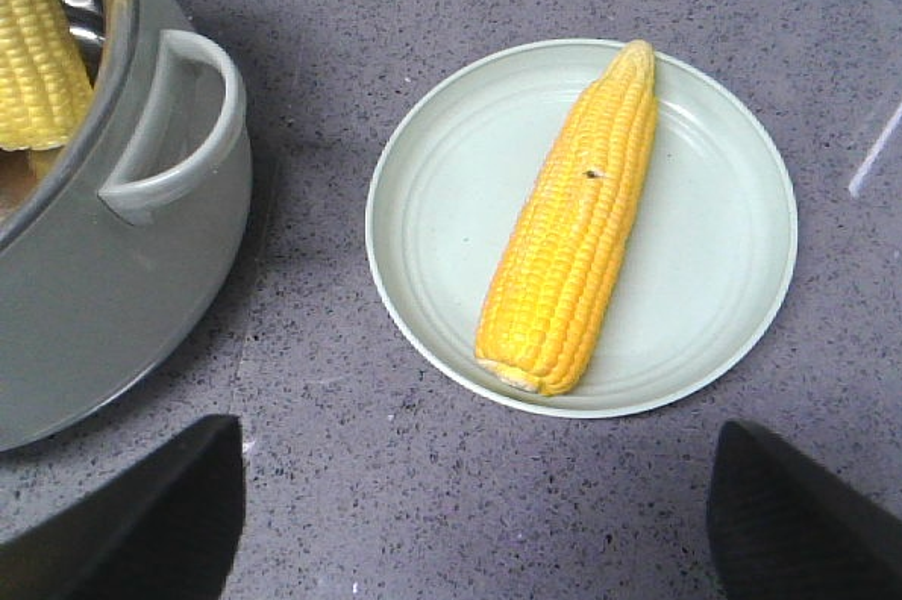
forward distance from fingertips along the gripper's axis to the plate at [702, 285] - 224 millimeters.
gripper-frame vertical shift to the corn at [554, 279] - Down by 38 millimeters.
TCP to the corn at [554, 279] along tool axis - 190 millimeters.
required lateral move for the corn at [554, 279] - Right.
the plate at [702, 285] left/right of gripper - Right.
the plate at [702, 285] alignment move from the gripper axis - Right by 102 millimeters; down by 54 millimeters.
